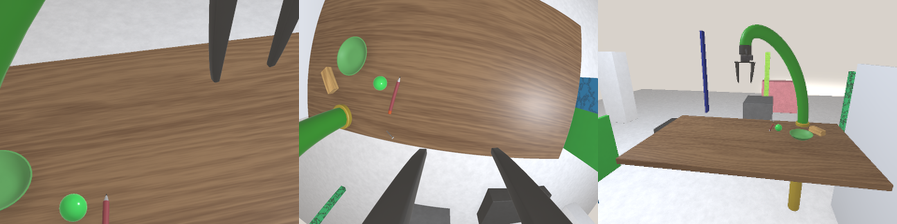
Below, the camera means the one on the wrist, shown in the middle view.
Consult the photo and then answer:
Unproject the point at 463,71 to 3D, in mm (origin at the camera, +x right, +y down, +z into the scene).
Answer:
(44, -116, 401)

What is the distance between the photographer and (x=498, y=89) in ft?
1.356

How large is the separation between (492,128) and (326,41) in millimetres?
692

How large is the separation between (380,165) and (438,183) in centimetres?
60.4

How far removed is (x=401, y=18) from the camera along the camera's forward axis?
1.187ft

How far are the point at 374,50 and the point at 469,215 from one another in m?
1.849

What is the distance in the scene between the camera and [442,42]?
382 millimetres

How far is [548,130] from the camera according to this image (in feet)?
1.463

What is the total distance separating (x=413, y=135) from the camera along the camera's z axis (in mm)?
440

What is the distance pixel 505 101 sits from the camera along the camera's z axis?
421 millimetres

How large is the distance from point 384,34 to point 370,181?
4.968ft

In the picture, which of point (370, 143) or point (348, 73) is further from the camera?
point (370, 143)

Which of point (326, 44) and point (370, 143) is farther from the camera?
point (370, 143)

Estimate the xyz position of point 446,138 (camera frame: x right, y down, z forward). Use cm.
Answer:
(-0.7, 8.4, 44.3)

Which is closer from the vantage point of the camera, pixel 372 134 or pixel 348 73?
pixel 348 73

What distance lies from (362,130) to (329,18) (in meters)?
0.481

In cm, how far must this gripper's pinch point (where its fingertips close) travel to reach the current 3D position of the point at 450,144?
31.0

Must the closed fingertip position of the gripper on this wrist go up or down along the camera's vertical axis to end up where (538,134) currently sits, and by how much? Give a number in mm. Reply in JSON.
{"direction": "down", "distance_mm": 40}

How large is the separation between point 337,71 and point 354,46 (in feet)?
0.365

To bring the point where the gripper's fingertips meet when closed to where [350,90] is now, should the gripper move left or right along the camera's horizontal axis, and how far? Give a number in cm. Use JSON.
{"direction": "left", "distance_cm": 34.4}

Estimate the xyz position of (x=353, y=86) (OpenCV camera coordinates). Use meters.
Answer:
(-0.319, -0.087, 0.403)

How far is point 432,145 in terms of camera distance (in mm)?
448

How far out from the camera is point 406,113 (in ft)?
1.392

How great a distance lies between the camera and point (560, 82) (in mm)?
408

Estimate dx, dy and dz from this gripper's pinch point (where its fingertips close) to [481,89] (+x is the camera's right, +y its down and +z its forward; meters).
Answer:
(0.086, -0.108, 0.268)
